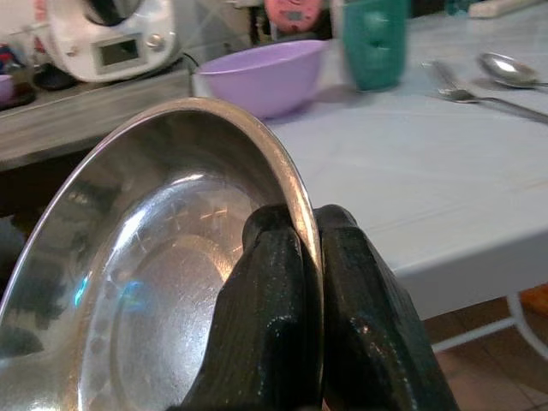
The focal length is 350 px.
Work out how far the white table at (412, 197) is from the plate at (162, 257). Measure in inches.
5.6
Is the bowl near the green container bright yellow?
No, the bowl next to the green container is light purple.
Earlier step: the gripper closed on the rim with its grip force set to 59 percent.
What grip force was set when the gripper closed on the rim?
The grip force was set to 59 percent.
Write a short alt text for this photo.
A gripper with dark fingers holds a shiny metal dish by its rim beside a white table.
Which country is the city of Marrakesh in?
Marrakesh is in Morocco.
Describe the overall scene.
Two dark gripper fingers pinch the edge of a shiny, round metal dish in the foreground. Beside it is a white table with a purple bowl, a green container and some cutlery. A white appliance with a small display stands on a counter in the background.
